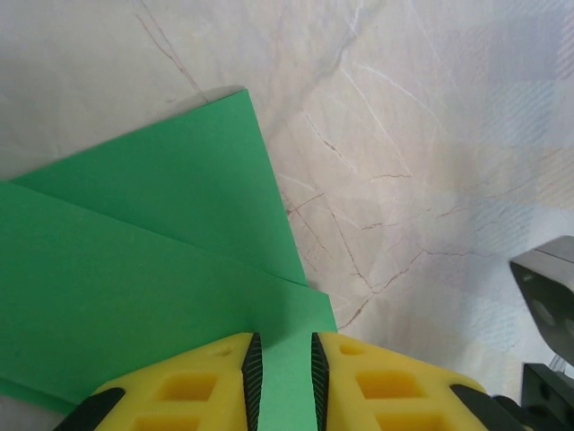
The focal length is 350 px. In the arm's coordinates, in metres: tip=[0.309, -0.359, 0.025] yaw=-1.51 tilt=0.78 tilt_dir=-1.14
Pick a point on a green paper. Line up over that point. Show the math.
Green paper: pixel (190, 179)
Where the gripper would land: (274, 344)
Offset right in the picture ≈ -0.021 m
Offset up in the picture ≈ 0.046 m
Picture right, in the arm's axes = (cos(yaw), sin(yaw)) = (cos(-1.51), sin(-1.51)) = (0.061, -0.998)
Picture up, in the arm's axes = (-sin(yaw), cos(yaw)) = (0.998, 0.061)
Move = offset right × picture right + offset up × picture up = -0.021 × (0.061, -0.998) + 0.046 × (0.998, 0.061) = (0.045, 0.024) m
Goal = tip + move = (0.309, -0.359) + (0.045, 0.024) = (0.354, -0.335) m
Length of the move = √(0.045² + 0.024²) = 0.051 m
Lined up before the move (within 0.02 m)? 0.051 ≥ 0.02, so no
